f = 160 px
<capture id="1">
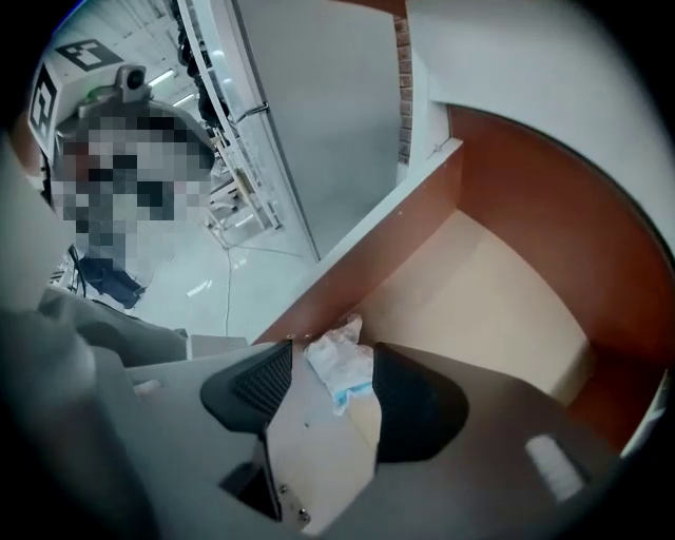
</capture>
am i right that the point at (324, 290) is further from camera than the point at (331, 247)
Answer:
no
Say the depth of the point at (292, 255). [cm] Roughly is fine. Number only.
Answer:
90
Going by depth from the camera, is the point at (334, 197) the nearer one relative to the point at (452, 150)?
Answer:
no
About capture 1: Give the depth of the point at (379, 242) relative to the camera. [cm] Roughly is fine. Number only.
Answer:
13
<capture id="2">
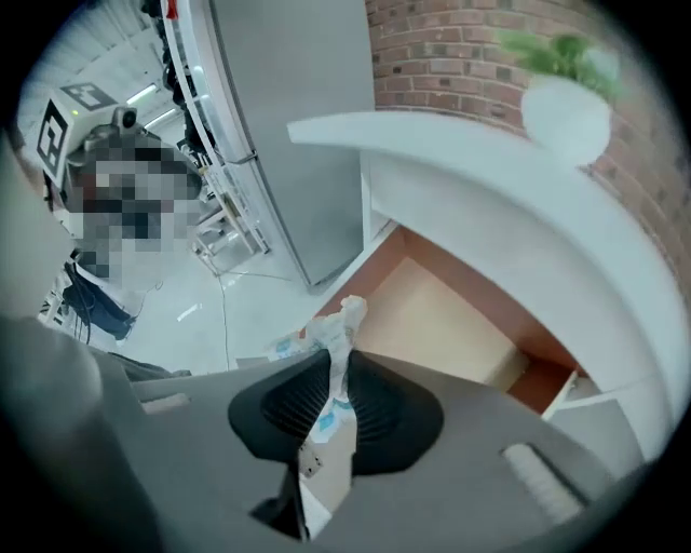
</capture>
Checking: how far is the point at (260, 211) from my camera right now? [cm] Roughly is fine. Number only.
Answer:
49
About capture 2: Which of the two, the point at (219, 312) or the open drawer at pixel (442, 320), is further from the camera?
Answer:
point at (219, 312)
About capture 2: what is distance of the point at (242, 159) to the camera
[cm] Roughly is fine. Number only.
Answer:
34
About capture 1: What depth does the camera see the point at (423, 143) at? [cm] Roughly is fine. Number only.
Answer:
10
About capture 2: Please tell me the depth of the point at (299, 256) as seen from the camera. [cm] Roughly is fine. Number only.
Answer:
69
